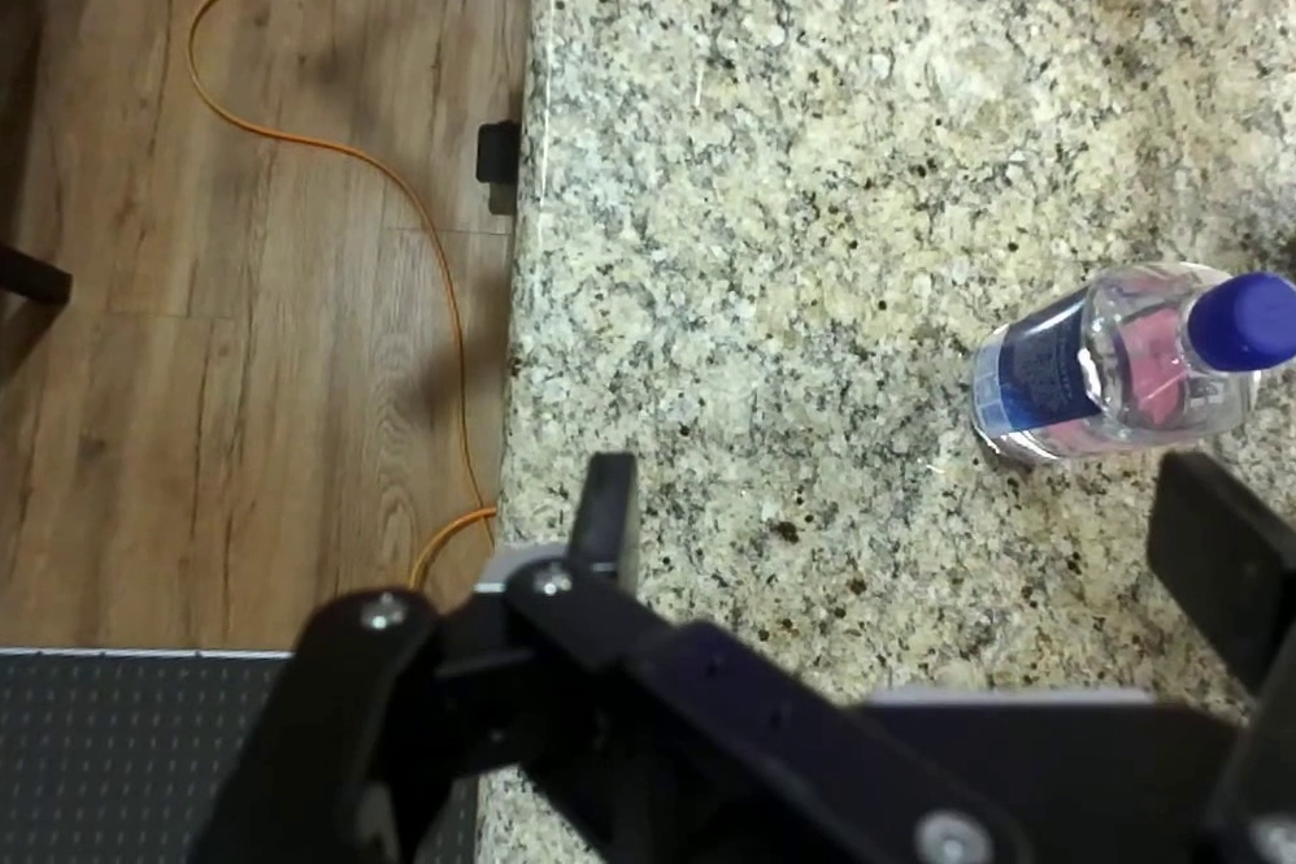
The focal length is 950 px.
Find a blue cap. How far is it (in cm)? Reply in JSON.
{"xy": [1252, 316], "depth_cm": 29.0}
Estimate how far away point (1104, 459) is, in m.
0.47
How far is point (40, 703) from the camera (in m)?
1.17
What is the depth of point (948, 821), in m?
0.07
